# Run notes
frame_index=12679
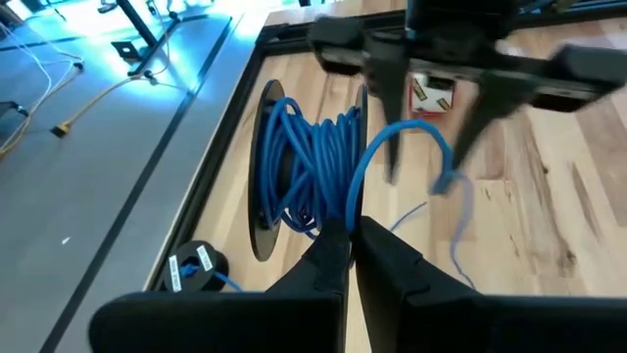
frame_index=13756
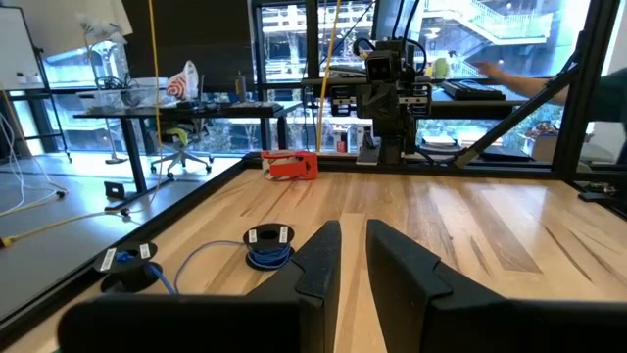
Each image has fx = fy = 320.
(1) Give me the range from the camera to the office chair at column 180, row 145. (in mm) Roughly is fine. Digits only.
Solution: 3449
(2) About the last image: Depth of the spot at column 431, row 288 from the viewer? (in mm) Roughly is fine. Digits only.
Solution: 59
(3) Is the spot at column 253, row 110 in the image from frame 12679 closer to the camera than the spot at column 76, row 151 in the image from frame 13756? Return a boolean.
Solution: true
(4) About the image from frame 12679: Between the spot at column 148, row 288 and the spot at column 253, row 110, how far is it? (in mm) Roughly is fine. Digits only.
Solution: 328
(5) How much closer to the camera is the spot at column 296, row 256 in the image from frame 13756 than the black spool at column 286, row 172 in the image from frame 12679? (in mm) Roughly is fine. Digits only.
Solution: 56
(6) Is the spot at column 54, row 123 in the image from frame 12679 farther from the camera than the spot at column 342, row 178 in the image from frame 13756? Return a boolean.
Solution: true
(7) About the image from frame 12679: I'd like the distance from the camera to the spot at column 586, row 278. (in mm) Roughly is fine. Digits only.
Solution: 300
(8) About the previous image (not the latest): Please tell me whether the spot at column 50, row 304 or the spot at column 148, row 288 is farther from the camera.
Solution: spot at column 50, row 304
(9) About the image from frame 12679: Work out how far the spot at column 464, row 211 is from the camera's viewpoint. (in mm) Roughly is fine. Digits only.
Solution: 368
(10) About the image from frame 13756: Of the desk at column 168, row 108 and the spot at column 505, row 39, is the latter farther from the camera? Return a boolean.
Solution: true
